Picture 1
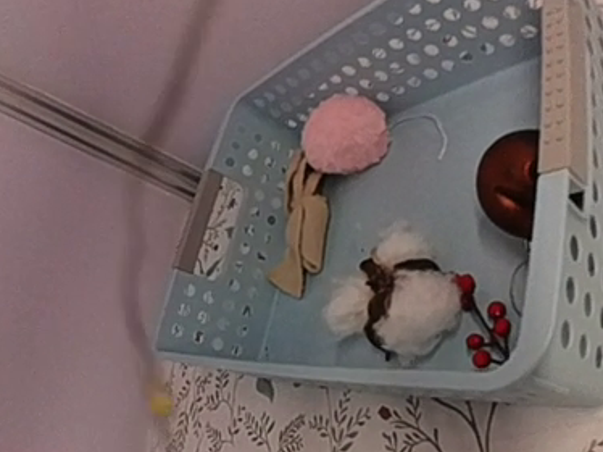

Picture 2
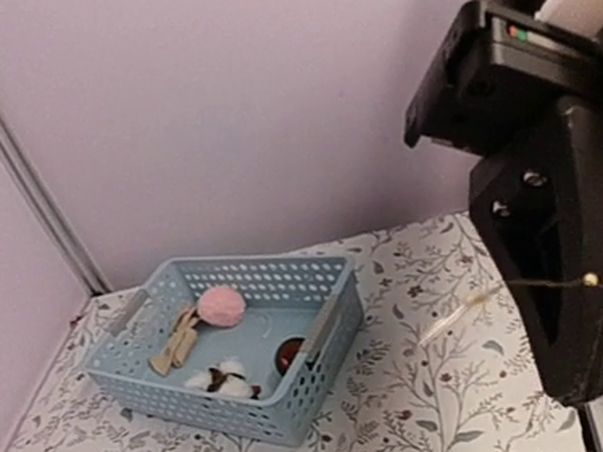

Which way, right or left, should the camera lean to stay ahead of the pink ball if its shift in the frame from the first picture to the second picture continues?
Left.
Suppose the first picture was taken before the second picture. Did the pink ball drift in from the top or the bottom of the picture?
The top.
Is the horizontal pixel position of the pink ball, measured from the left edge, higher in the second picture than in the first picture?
No.
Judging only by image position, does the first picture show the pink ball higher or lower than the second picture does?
Higher.
